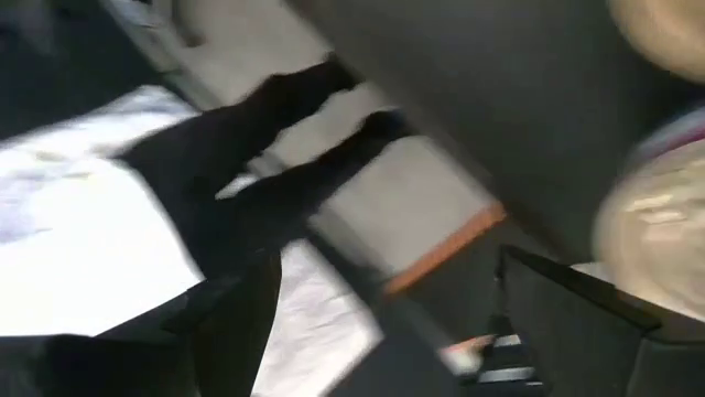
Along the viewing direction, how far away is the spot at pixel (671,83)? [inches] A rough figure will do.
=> The spot at pixel (671,83) sits about 5 inches away.
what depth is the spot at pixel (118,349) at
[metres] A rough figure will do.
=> The spot at pixel (118,349) sits about 0.04 metres away.
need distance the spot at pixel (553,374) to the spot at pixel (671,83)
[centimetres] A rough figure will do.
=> Roughly 12 centimetres.
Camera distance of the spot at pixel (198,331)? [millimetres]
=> It's 61 millimetres away.
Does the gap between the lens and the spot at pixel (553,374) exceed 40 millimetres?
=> yes
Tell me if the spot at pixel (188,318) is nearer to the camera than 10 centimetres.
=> yes
